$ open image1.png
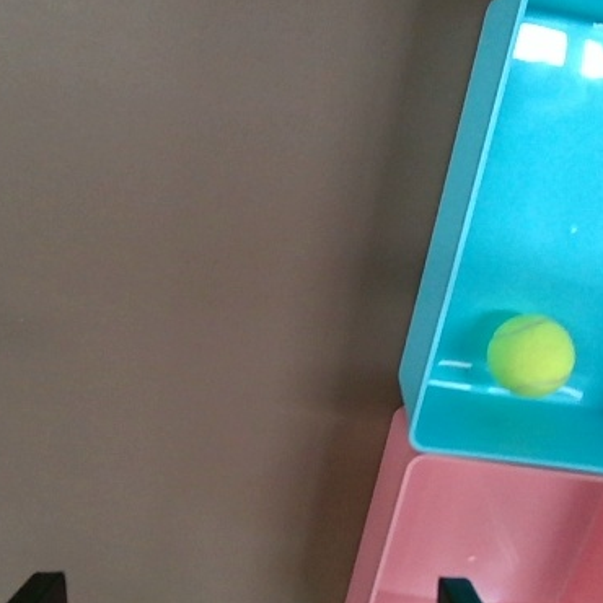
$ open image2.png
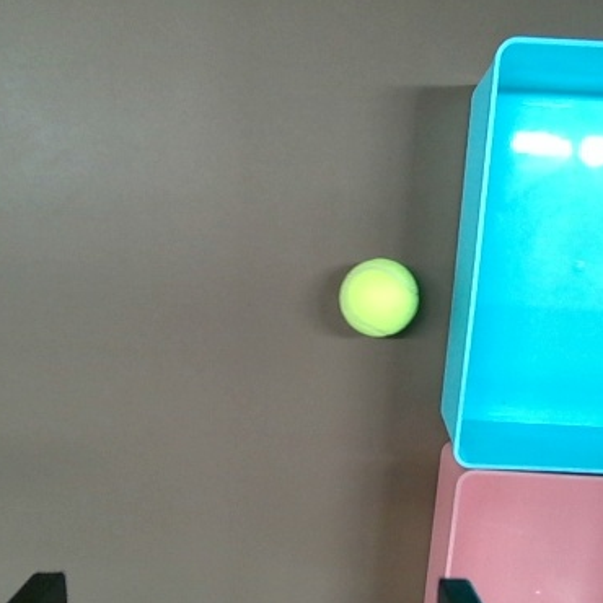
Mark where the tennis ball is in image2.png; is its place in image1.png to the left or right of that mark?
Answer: right
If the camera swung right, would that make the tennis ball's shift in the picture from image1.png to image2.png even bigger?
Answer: yes
